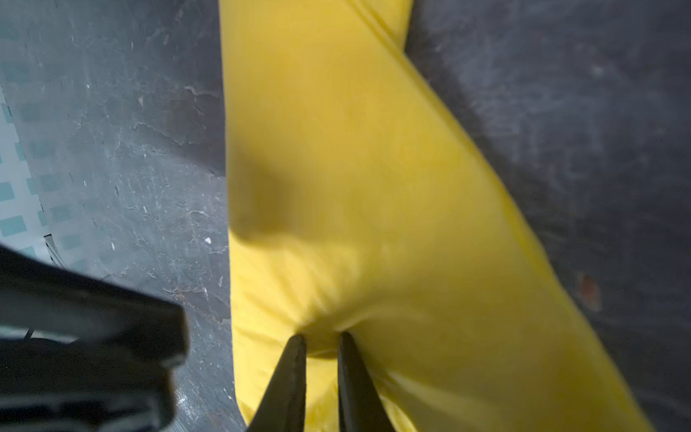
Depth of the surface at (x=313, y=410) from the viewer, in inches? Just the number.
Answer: 4.2
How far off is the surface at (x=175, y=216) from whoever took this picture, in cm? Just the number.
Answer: 14.5
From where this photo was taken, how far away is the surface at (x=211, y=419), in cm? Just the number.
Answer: 20.7
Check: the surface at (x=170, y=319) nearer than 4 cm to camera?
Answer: No.
